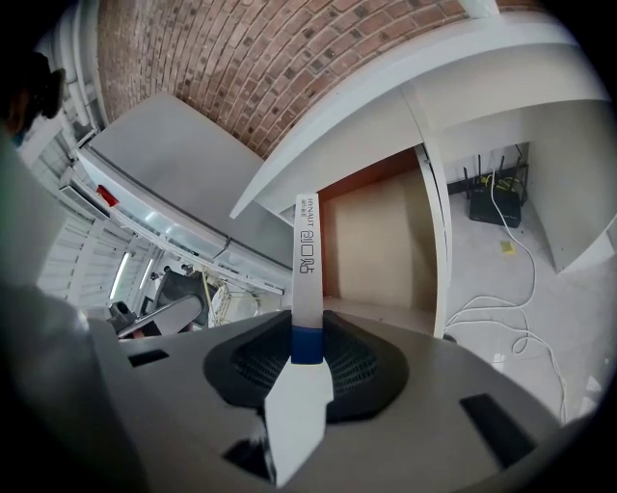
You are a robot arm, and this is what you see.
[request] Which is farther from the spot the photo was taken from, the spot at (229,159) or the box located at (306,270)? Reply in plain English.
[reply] The spot at (229,159) lies farther out.
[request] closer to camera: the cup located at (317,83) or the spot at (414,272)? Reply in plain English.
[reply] The camera can't see the cup from here.
